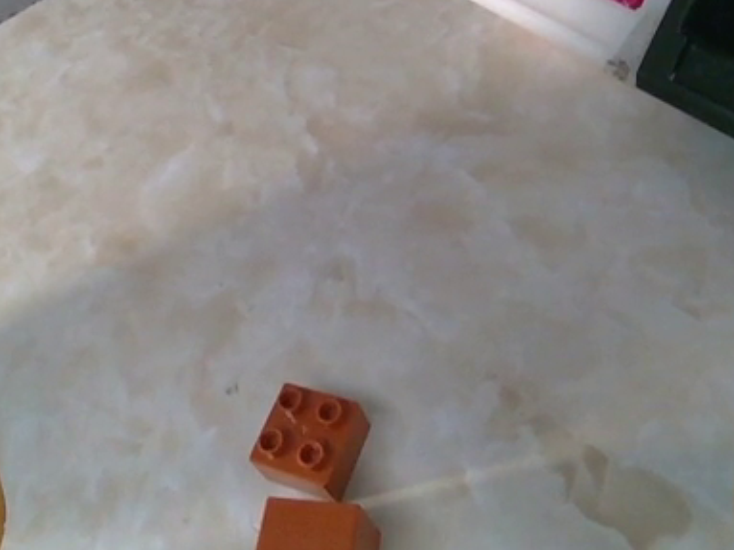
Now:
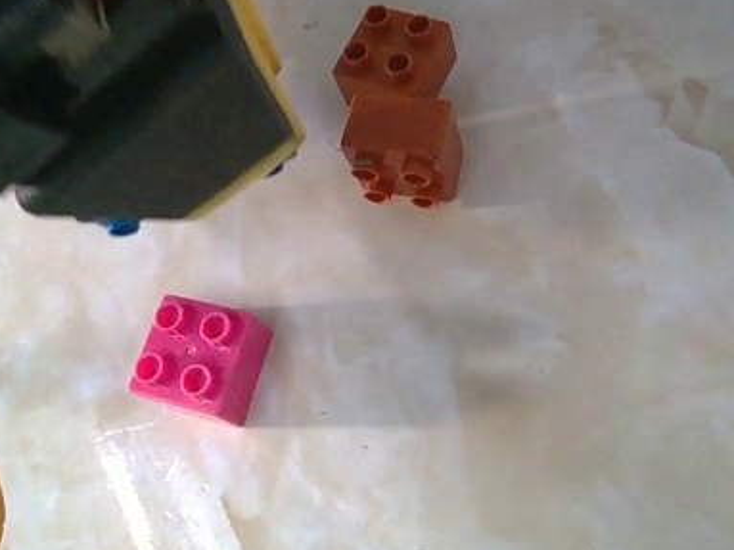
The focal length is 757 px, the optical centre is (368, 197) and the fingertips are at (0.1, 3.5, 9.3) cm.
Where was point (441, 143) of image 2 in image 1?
[354, 548]
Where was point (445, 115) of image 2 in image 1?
[356, 518]
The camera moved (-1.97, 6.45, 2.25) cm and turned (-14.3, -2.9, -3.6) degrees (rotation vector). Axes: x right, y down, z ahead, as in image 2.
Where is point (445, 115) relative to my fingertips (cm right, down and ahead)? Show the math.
In image 1: (356, 518)
Lens distortion: small
Without the rotation = (356, 518) rotated by (14.3, 2.9, 3.6) degrees = (381, 313)
Disparity in y = 313 - 115 = 198 px
Pixels from centre = 313 - 197 = 116 px
Depth = (focal length * move down - pixels from centre * move ahead) / disparity = (757 * 6.45 - 116 * 2.25) / 198 = (4882.65 - 261) / 198 = 4621.65 / 198 = 23.3 cm
Right of the camera = (x - centre x) * depth / focal length = (445 - 368) * 23.3 / 757 = 2.4 cm
Down from the camera = (y - centre y) * depth / focal length = (115 - 197) * 23.3 / 757 = -2.5 cm
Offset = (right, down, depth) - fingertips = (2.4, -2.5, 23.3) - (0.1, 3.5, 9.3) = (2.3, -6.0, 14.0) cm
Would closing now pinch that exact spot? no
